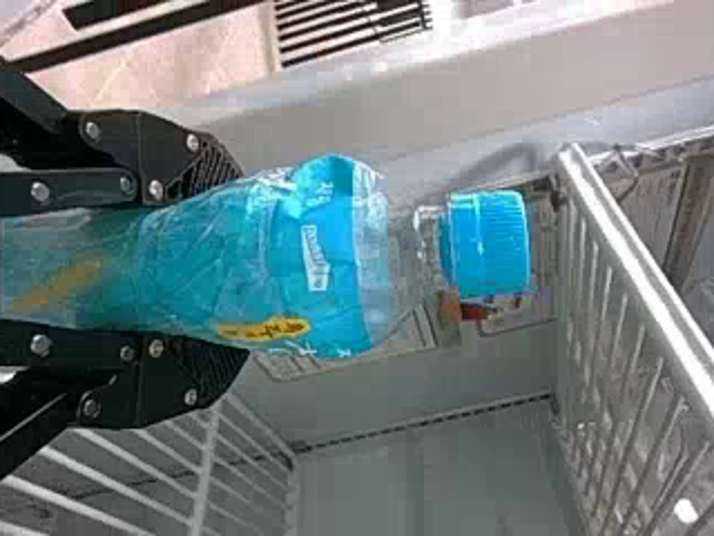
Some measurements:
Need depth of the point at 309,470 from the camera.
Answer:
Roughly 516 millimetres
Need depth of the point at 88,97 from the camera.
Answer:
Roughly 1197 millimetres
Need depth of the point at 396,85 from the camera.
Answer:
Roughly 239 millimetres
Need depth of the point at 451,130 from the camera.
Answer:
Roughly 257 millimetres
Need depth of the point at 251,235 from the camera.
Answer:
Roughly 121 millimetres
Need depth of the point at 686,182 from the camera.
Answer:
Roughly 284 millimetres
